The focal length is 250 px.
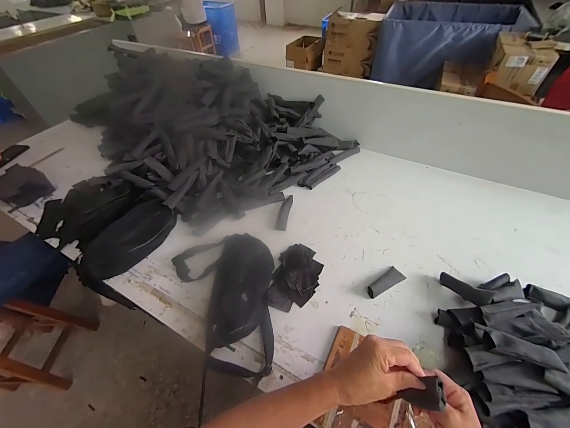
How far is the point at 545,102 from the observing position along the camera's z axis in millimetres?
1054

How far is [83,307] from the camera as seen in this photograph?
1458 millimetres

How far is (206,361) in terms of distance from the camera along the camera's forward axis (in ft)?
1.65

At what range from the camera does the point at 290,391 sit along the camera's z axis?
0.32 meters

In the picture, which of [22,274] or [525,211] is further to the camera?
[22,274]

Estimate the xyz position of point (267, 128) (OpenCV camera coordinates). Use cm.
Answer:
(-6.5, -31.2, 90.2)

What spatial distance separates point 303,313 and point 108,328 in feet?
4.29

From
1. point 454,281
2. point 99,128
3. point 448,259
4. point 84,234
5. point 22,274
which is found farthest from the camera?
point 99,128

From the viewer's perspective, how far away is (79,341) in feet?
4.12

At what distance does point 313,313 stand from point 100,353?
131.4cm

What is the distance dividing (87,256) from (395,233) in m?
0.83

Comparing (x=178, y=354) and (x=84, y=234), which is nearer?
(x=84, y=234)

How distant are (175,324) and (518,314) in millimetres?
728

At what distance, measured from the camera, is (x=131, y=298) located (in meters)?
0.62

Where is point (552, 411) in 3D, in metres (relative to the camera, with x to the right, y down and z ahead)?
(0.434, 0.320, 0.399)

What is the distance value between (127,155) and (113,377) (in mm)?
1087

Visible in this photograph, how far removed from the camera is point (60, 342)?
118.4 cm

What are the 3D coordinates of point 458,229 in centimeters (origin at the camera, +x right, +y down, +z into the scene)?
(49.4, 4.3, 70.1)

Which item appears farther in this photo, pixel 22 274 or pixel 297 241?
pixel 22 274

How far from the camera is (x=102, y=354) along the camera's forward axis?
4.136 feet

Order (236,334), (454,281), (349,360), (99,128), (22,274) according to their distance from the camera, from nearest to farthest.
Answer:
(349,360)
(236,334)
(454,281)
(22,274)
(99,128)

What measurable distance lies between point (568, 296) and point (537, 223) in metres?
0.21

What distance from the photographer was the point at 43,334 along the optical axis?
1.38 metres
